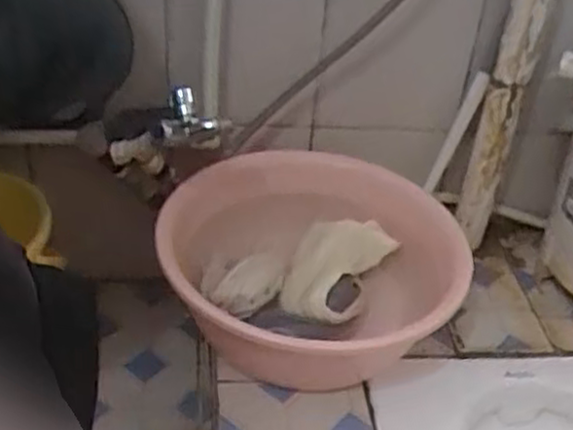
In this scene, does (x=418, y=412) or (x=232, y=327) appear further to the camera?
(x=418, y=412)

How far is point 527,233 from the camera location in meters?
1.118

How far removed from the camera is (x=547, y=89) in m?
0.999

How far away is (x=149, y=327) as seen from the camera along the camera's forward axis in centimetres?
109.6

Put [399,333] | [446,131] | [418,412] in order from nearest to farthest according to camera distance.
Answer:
[399,333] < [418,412] < [446,131]

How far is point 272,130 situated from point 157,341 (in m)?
0.345

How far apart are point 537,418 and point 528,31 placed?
0.466m

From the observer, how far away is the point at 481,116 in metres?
1.004

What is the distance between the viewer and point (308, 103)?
1010 mm

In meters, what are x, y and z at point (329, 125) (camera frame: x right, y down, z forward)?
(0.059, -0.124, 1.040)

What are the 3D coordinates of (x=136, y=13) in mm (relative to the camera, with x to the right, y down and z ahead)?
(-197, -266, 975)

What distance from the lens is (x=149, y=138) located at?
2.826 ft

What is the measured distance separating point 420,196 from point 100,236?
440 mm

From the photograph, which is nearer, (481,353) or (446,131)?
(481,353)

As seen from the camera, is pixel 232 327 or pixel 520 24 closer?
pixel 232 327

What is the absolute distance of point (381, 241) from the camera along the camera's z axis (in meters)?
0.956

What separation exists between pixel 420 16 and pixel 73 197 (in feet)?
1.671

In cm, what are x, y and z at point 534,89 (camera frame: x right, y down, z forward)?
(32.6, -16.4, 99.9)

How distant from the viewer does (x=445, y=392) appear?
0.887 meters

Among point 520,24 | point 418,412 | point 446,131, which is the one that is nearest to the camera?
point 418,412

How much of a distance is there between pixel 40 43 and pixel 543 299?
0.734 meters

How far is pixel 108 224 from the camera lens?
100.7 centimetres

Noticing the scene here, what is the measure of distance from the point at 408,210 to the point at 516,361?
0.739 feet
